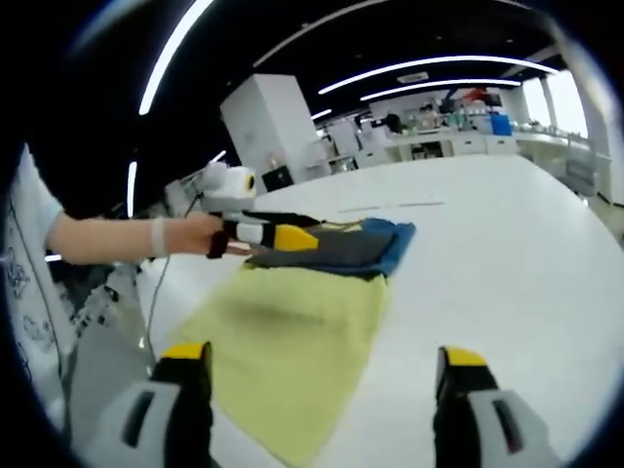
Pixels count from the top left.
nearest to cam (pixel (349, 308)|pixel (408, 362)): Pixel (408, 362).
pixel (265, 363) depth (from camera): 214 millimetres.
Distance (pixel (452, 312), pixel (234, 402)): 266 millimetres.
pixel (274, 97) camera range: 2320 millimetres.
